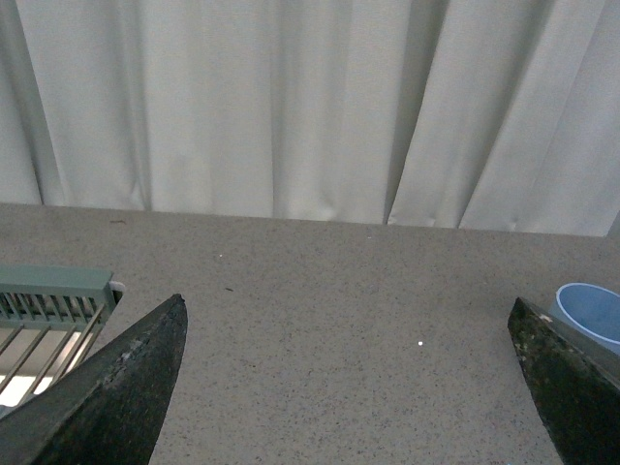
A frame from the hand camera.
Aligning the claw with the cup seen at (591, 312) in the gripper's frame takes 280 millimetres right and 192 millimetres down.
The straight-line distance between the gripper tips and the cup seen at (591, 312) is 407 millimetres.
